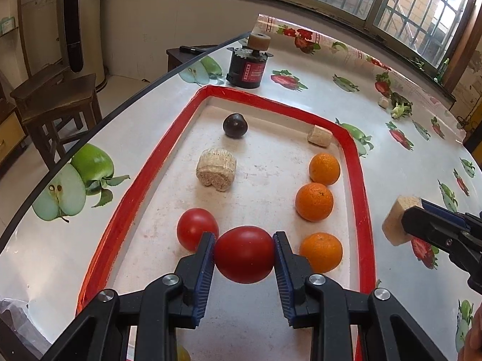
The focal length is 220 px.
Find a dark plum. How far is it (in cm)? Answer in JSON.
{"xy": [234, 125], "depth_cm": 23.6}
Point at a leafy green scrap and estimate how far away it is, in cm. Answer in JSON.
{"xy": [401, 108], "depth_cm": 43.0}
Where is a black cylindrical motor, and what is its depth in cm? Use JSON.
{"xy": [249, 67], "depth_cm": 30.8}
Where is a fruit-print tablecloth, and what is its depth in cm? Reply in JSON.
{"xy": [415, 176], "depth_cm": 30.3}
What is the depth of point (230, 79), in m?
0.324
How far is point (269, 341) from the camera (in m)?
0.129
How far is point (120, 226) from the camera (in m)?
0.140
